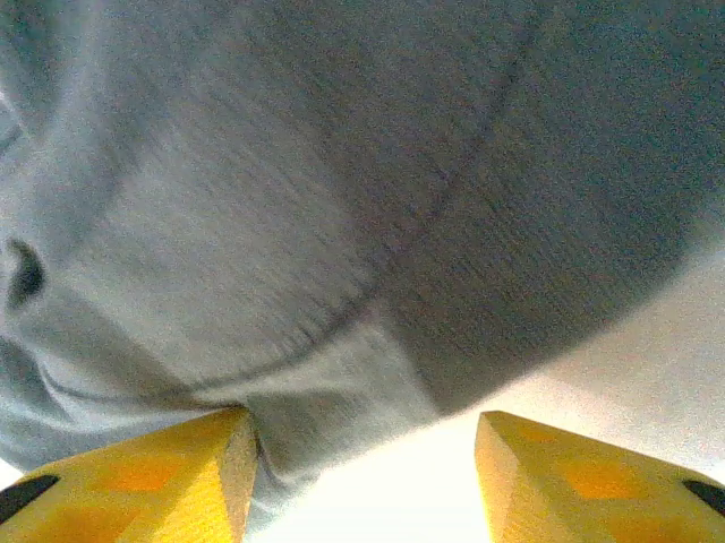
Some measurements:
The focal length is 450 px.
Question: Distance between the spot at pixel (628, 67) and the spot at pixel (590, 39) please
Give it in mm. Use a full sentence.
Answer: The distance of the spot at pixel (628, 67) from the spot at pixel (590, 39) is about 7 mm.

Question: From this vantage point, how far off is the spot at pixel (501, 498)? Give it in mm. Use a full sentence.
Answer: The depth at the spot at pixel (501, 498) is 78 mm.

Question: Let me know the depth of the spot at pixel (699, 68). Give it in mm. Use a full sentence.
Answer: In this image, the depth of the spot at pixel (699, 68) is roughly 66 mm.

Question: Quick one: depth of the spot at pixel (599, 152)? Give it in mm. Use a full sentence.
Answer: The image puts the spot at pixel (599, 152) at a depth of 75 mm.

Question: Find the distance between the spot at pixel (236, 417) and the spot at pixel (699, 68). Give it in mm. Use a full sentence.
Answer: As the crow flies, the spot at pixel (236, 417) to the spot at pixel (699, 68) is 96 mm.

Question: Judge whether the spot at pixel (628, 67) lies more than 40 mm away from the camera.
Answer: Yes.

Question: Let me know the depth of the spot at pixel (236, 417). Give it in mm. Use a full sentence.
Answer: The z-distance from the camera to the spot at pixel (236, 417) is 84 mm.

